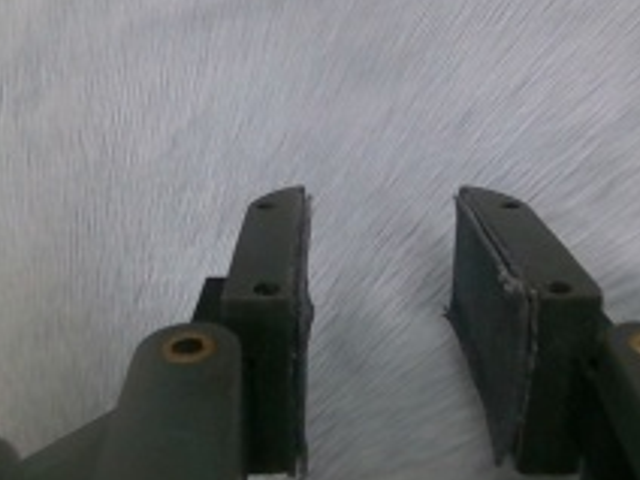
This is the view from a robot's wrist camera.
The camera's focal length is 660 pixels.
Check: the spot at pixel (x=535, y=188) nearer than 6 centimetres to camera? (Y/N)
N
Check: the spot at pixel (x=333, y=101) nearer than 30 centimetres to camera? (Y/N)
Y
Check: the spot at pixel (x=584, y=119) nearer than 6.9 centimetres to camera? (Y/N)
N
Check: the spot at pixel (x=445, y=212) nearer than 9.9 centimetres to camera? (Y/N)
N
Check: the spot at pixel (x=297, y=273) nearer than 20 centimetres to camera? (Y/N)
Y
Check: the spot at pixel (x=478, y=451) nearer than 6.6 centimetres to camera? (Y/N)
N
